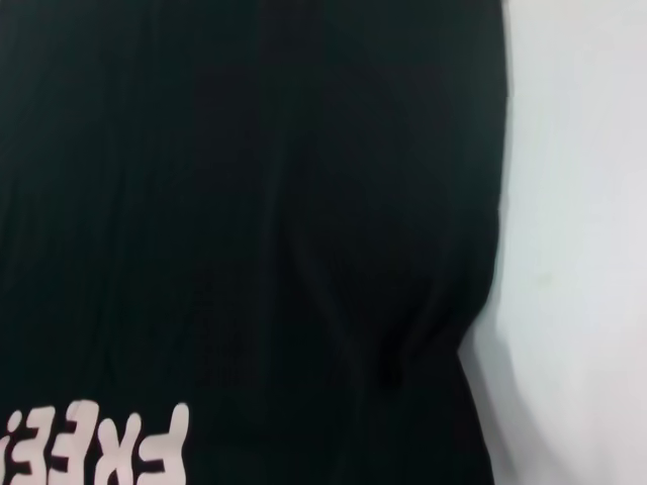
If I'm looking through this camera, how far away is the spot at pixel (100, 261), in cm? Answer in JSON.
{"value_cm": 42}
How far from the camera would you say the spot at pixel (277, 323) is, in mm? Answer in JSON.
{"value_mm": 310}
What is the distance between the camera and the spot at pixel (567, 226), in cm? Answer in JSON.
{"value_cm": 25}
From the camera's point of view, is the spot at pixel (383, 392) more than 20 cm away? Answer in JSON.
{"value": true}
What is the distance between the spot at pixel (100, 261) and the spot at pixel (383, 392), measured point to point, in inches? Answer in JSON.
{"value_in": 9}
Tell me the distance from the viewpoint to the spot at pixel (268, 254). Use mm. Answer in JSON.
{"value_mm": 330}
